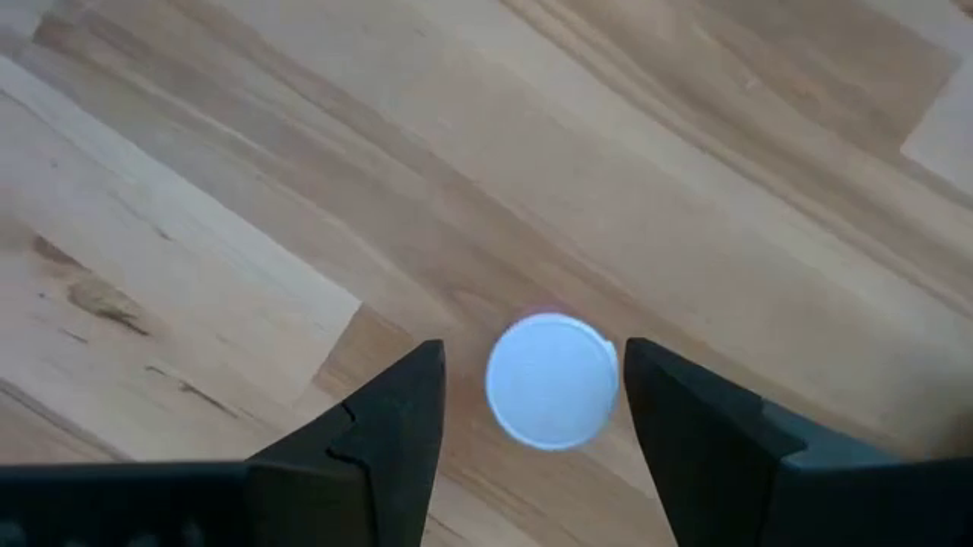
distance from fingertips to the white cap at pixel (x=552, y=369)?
About 1.0 centimetres.
